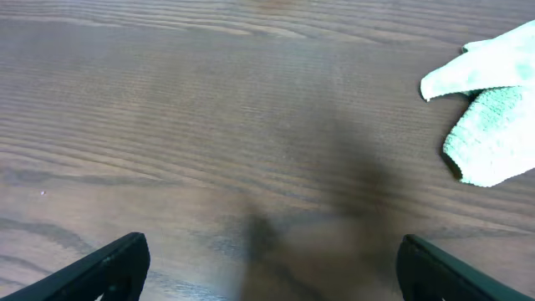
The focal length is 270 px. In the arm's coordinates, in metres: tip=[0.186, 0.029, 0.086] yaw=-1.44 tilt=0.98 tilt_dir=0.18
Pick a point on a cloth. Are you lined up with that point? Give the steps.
Cloth: pixel (489, 145)
Going straight down, the gripper lands at: (276, 275)
Gap right in the image ≈ 0.158 m
Gap up in the image ≈ 0.087 m
Image right, in the arm's axes = (cos(yaw), sin(yaw)) = (cos(-1.44), sin(-1.44)) = (0.130, -0.991)
Image up, in the arm's axes = (-sin(yaw), cos(yaw)) = (0.991, 0.130)
Move = gap right × image right + gap up × image up = 0.158 × (0.130, -0.991) + 0.087 × (0.991, 0.130) = (0.107, -0.145) m
Target = tip + move = (0.186, 0.029) + (0.107, -0.145) = (0.293, -0.116) m
Distance to move = √(0.107² + (-0.145)²) = 0.180 m
Lined up (within 0.02 m)? 0.180 ≥ 0.02, so no
